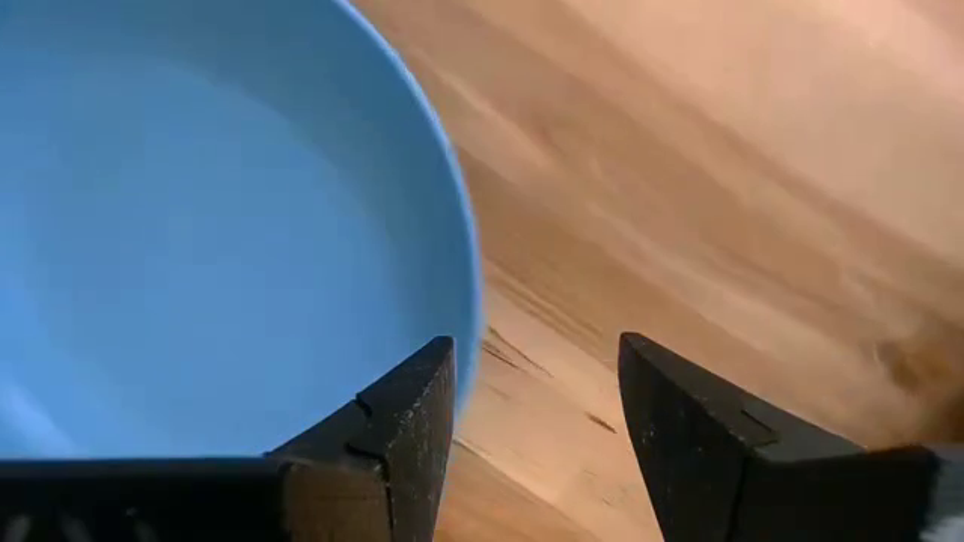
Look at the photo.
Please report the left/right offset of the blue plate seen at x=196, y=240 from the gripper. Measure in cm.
Best guess: 12.0 cm to the left.

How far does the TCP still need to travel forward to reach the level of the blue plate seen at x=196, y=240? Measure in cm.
About 7.5 cm along the axis.

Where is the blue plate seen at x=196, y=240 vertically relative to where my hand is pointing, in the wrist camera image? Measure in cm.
Just 0.3 cm up.

